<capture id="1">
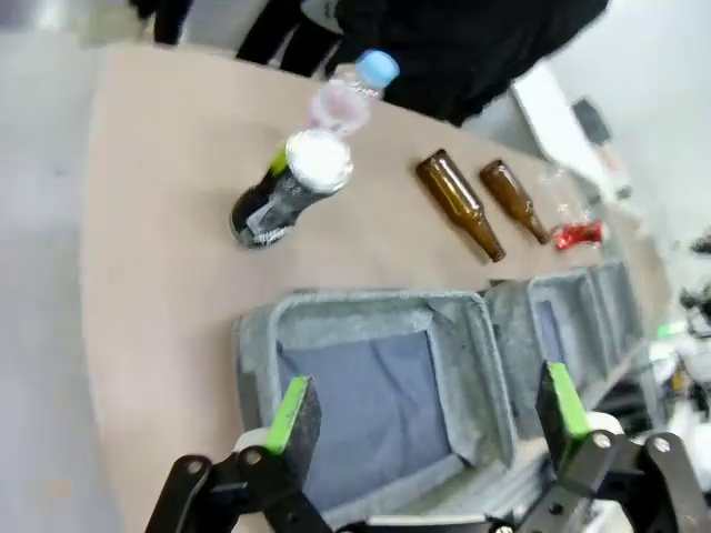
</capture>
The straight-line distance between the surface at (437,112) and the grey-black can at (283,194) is 57.1 centimeters.
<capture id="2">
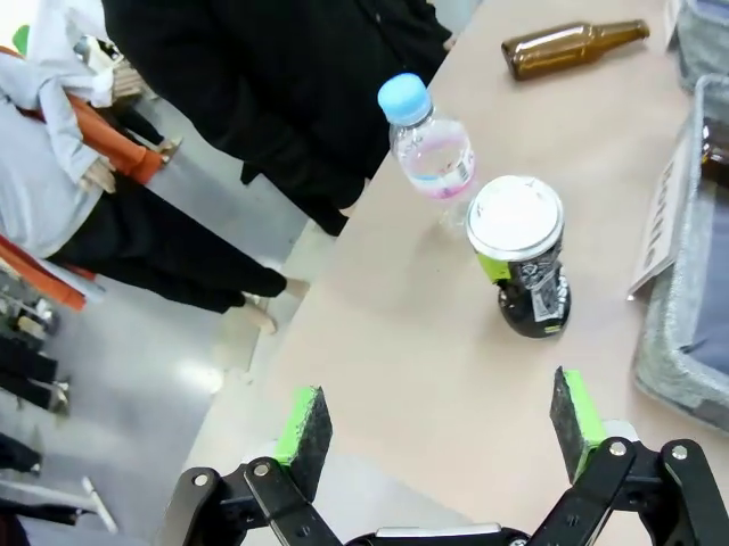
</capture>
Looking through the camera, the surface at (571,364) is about 27.9 centimeters away.
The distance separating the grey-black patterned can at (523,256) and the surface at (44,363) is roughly 335.5 centimeters.
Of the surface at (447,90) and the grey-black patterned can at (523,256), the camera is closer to the grey-black patterned can at (523,256).
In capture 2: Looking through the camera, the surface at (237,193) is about 232.3 centimeters away.
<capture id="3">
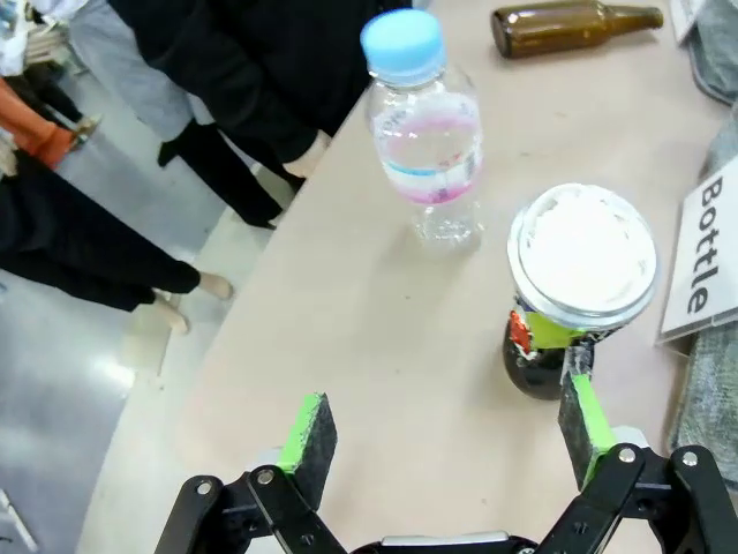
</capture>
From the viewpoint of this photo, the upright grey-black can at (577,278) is 12.3 centimeters away.
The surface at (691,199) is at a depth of 23.2 centimeters.
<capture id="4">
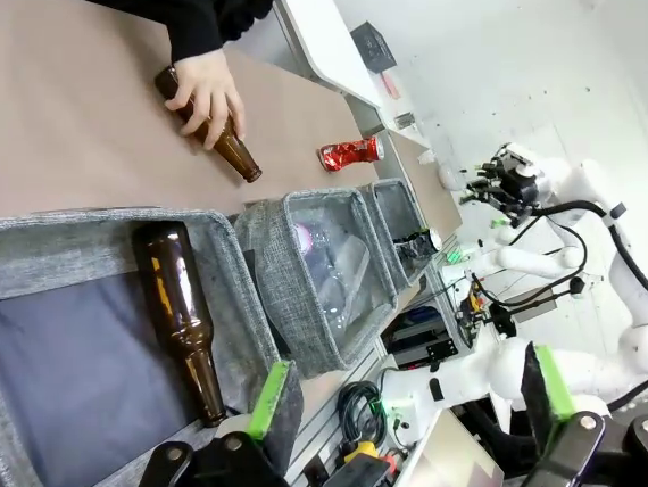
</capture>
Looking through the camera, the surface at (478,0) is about 275.0 centimeters away.
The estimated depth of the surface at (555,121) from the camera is 281.7 centimeters.
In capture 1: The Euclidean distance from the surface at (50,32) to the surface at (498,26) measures 163.1 centimeters.
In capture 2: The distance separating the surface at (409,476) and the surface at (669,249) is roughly 25.0 centimeters.
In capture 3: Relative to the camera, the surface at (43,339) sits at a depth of 171.5 centimeters.
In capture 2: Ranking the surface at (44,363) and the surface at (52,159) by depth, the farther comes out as the surface at (44,363).
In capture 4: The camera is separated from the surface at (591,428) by 7.7 centimeters.
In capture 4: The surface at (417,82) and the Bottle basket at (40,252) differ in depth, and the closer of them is the Bottle basket at (40,252).
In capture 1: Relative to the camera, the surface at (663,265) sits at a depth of 226.7 centimeters.
